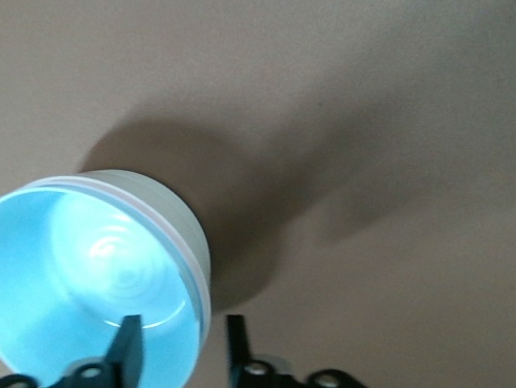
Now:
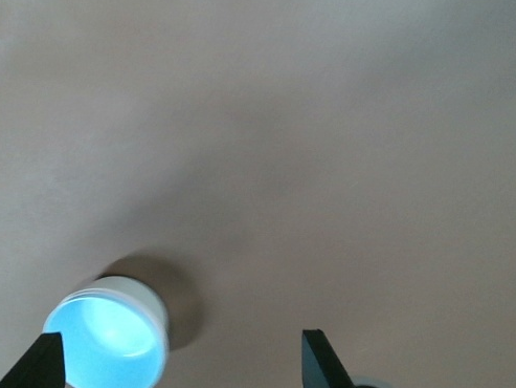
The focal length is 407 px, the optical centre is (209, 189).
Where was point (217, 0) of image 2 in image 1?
out of view
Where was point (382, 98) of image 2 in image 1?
out of view
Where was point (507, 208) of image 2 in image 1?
out of view
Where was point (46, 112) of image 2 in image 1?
out of view
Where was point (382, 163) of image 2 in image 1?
out of view
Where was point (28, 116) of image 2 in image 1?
out of view
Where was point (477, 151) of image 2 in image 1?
out of view
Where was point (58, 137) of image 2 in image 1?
out of view
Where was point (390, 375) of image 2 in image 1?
out of view
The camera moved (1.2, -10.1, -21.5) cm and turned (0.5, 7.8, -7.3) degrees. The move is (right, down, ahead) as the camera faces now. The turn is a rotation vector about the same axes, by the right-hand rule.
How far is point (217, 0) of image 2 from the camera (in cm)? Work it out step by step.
Match in image 1: out of view, so can't triangulate
Estimated depth ≈ 33.1 cm
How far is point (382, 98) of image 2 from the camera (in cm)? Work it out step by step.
Match in image 1: out of view, so can't triangulate
Estimated depth ≈ 33.4 cm
